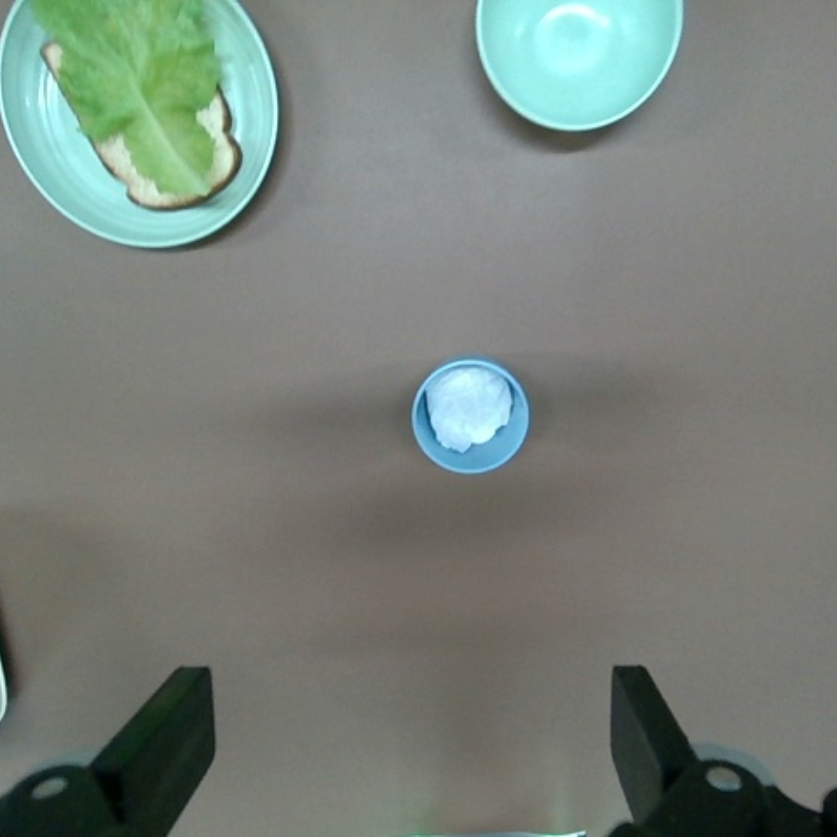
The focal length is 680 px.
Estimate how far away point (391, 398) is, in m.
0.560
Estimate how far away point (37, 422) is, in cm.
56.4
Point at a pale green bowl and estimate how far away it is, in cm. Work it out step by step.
Position in the image: (574, 65)
Endpoints: (483, 65), (670, 65)
Size in pixels = 670 − 483 = 187 px
Real size ≈ 12.6 cm
Distance = focal length × real size / size in pixels = 680 × 12.6 / 187 = 45.8 cm
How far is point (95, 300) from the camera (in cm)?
53.9
